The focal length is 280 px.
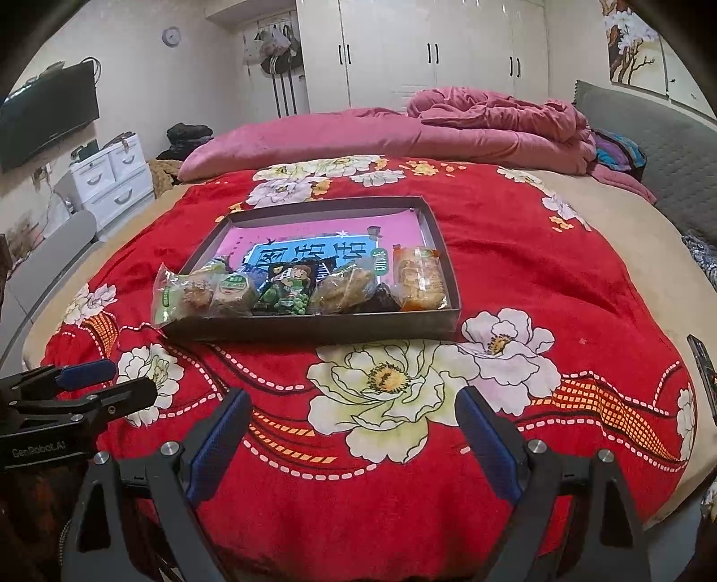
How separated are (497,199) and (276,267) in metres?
0.366

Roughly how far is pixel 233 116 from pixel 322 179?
298.3cm

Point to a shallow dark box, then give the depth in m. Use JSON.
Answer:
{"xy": [314, 329], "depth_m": 0.225}

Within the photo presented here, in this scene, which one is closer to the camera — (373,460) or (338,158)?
(373,460)

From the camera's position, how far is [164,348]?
235 millimetres

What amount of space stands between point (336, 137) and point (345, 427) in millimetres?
720

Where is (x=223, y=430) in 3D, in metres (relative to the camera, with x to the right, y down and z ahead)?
(-0.046, 0.041, 0.083)

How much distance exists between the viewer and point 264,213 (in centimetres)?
39.0

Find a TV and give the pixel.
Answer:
(45,117)

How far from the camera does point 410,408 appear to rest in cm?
18.1

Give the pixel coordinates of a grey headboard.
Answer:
(663, 148)

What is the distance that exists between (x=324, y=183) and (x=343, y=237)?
178mm

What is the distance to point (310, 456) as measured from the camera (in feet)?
0.538

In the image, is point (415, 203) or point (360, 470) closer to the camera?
point (360, 470)

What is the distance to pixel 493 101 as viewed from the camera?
0.648m

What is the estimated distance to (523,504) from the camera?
4.7 centimetres

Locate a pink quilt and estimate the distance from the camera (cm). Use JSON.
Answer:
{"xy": [493, 121], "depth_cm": 61.5}

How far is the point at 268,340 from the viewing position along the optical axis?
0.238 metres

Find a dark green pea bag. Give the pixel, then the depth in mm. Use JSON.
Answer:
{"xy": [287, 287], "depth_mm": 235}

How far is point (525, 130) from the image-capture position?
0.632 meters

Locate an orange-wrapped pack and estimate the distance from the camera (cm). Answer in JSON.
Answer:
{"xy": [419, 278], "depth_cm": 24.3}

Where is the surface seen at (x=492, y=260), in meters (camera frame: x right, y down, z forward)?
(0.159, -0.062, 0.288)

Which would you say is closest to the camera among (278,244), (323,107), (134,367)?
(134,367)
